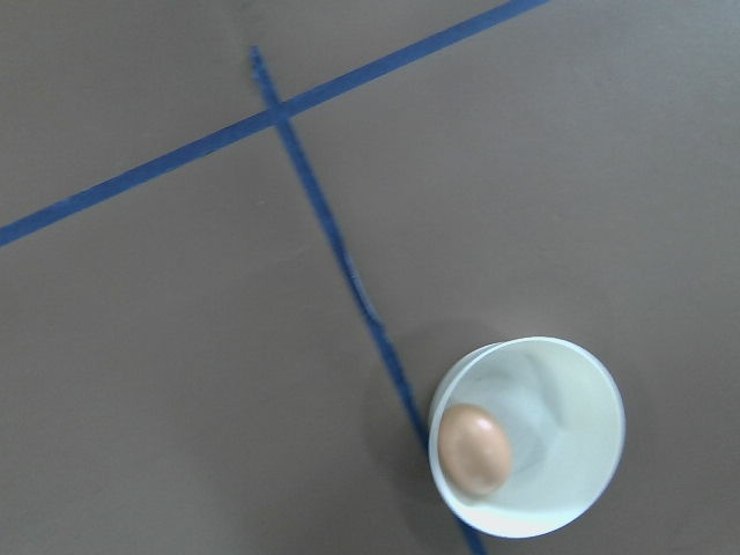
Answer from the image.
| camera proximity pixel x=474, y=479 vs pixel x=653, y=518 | pixel x=474, y=479 |
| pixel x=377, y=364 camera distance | 33.8 centimeters |
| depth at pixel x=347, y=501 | 34.0 centimeters |
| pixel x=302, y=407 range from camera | 33.1 centimeters |
